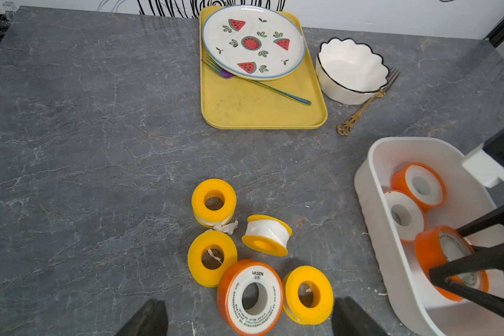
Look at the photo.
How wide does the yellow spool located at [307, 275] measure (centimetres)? 5.8 centimetres
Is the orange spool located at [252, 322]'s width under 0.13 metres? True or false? true
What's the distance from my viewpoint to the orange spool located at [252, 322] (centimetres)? 25.5 centimetres
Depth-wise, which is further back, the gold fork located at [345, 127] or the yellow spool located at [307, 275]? the gold fork
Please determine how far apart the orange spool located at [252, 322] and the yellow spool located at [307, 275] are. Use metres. 0.082 metres
